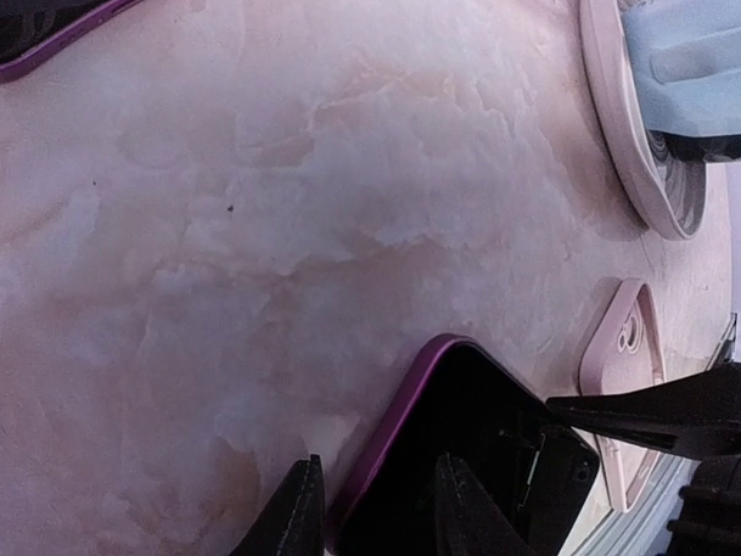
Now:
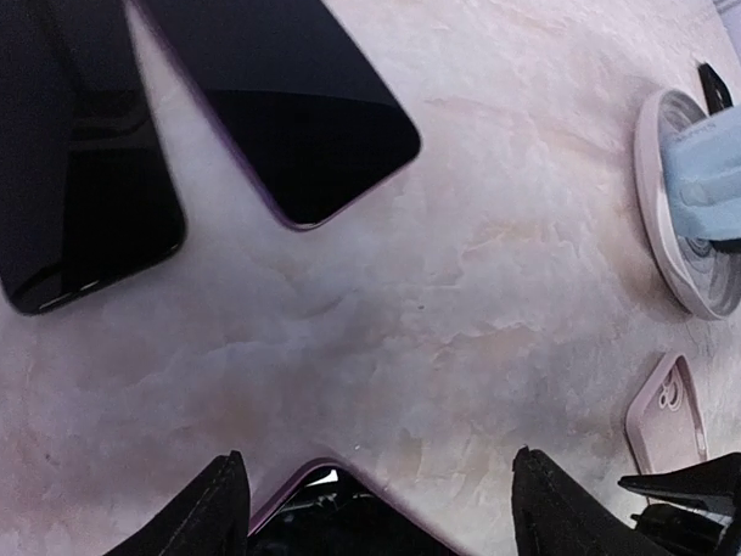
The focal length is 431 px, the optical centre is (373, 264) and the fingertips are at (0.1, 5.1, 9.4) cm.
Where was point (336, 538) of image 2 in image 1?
out of view
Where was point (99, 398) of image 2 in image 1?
out of view
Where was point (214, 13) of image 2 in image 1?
out of view
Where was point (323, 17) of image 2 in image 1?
out of view
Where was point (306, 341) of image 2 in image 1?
[5, 288]
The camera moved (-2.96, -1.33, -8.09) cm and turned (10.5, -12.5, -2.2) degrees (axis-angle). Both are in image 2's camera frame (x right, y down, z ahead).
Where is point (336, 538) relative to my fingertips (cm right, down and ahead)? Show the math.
Match in image 1: out of view, so can't triangulate
Depth by eye ≈ 14.1 cm
Right of the camera ≈ -1.4 cm
Down from the camera ≈ 10.5 cm
From the fingertips = (right, down, depth) − fingertips = (-1.4, 10.5, 14.1) − (0.1, 5.1, 9.4) = (-1.5, 5.4, 4.7) cm
Is that point where the fingertips would close? no
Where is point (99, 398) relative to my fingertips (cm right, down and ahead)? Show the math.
Match in image 1: out of view, so can't triangulate
Depth by eye ≈ 12.0 cm
Right of the camera ≈ -9.3 cm
Down from the camera ≈ 4.5 cm
From the fingertips = (right, down, depth) − fingertips = (-9.3, 4.5, 12.0) − (0.1, 5.1, 9.4) = (-9.4, -0.6, 2.6) cm
Is that point where the fingertips would close? no
